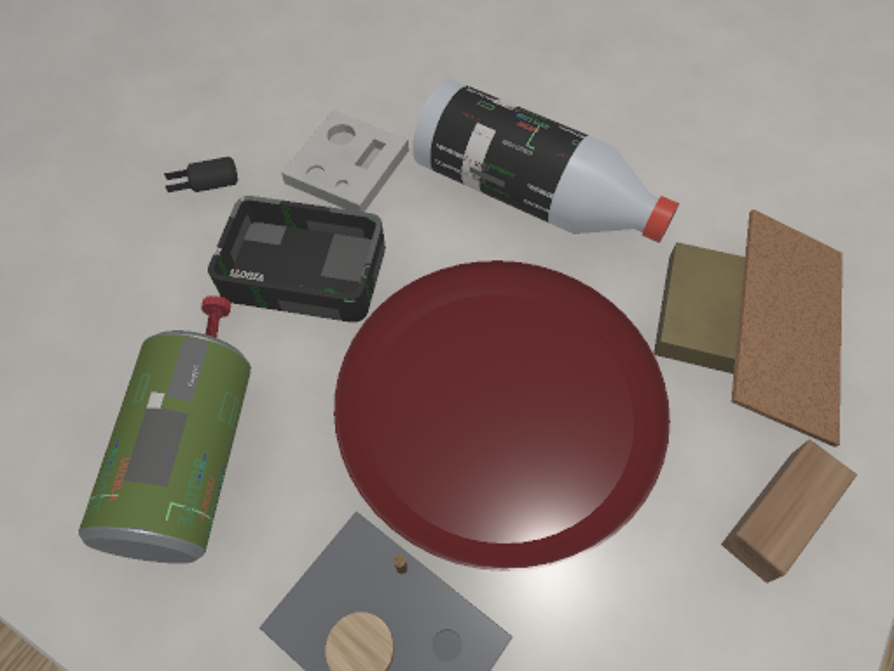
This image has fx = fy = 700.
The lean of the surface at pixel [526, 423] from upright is 90°.
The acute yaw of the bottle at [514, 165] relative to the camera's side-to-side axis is 31°.
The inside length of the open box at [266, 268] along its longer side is 0.100 m.
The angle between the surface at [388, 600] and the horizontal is 0°.
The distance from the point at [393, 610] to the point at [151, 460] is 0.150 m.
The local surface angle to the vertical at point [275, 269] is 90°.
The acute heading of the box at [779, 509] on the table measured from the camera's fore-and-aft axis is 45°.
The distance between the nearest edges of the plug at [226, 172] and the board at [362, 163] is 0.035 m.
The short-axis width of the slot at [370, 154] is 0.011 m.
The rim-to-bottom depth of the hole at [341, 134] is 0.009 m.
